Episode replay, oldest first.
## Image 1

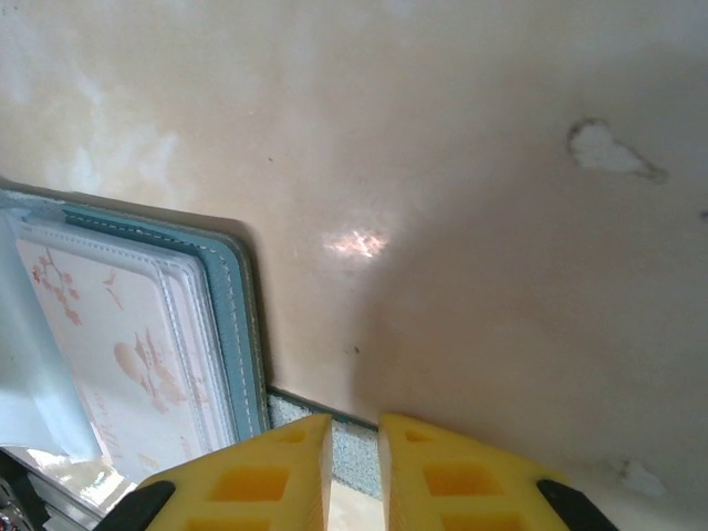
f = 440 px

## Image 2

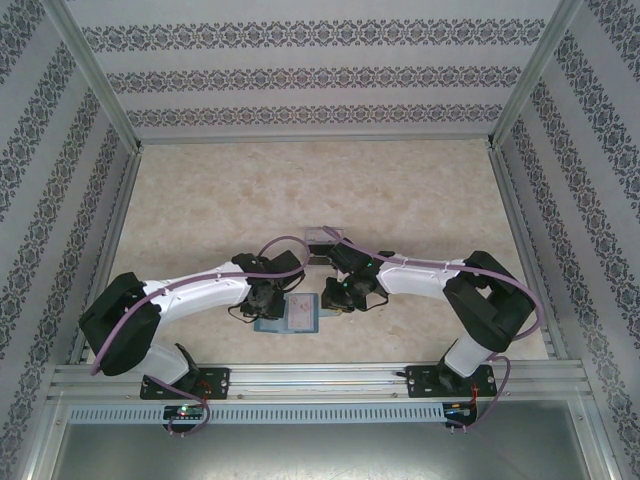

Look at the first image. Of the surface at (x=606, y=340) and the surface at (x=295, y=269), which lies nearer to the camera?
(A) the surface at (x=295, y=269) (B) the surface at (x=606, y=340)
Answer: (B)
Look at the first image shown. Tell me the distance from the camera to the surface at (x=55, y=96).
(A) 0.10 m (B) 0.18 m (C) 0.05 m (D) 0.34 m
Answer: (A)
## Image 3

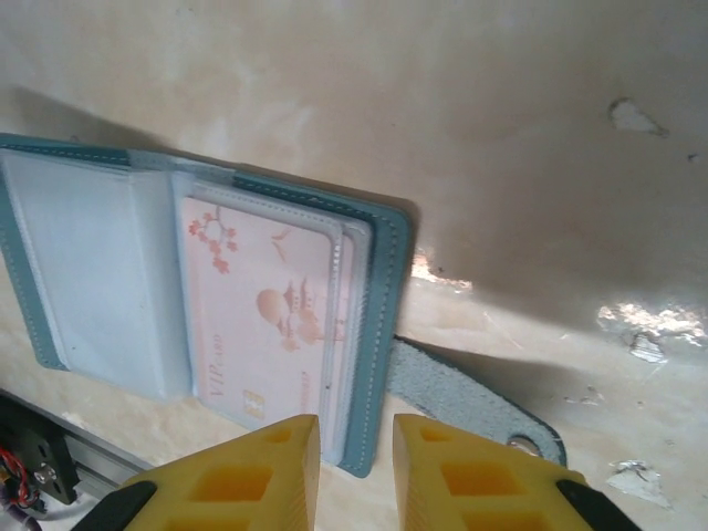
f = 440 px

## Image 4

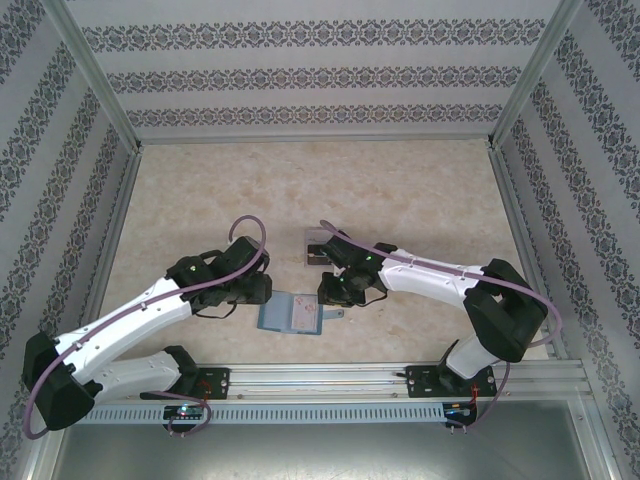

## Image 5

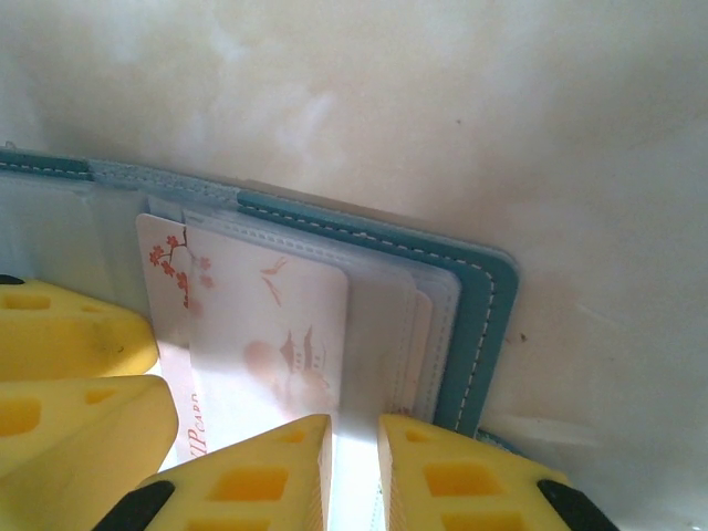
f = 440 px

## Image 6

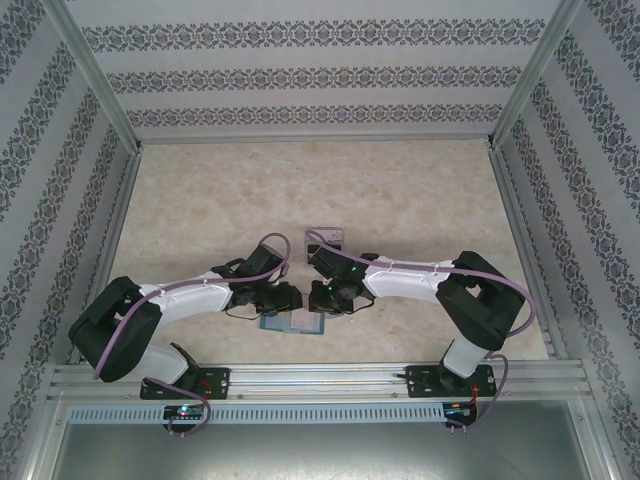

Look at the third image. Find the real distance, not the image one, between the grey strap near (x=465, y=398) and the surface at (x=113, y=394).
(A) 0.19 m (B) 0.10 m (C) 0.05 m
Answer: (A)
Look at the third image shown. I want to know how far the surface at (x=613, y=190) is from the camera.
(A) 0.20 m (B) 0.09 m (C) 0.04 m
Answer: (B)
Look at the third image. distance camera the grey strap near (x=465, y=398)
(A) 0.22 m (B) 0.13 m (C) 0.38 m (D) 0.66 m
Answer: (B)
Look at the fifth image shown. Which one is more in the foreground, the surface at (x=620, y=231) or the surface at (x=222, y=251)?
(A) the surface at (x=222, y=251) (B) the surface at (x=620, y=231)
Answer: (B)
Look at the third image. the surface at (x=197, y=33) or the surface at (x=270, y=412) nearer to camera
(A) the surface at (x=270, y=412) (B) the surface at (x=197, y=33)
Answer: (B)
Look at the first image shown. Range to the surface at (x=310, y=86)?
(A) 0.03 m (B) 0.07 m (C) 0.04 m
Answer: (B)
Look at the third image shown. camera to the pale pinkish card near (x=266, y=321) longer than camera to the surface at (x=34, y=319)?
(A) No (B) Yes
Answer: (A)
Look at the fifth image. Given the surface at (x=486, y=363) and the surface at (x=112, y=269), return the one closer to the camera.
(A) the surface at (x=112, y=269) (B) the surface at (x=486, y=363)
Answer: (B)
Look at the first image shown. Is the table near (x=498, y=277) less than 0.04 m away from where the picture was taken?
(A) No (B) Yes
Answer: (A)
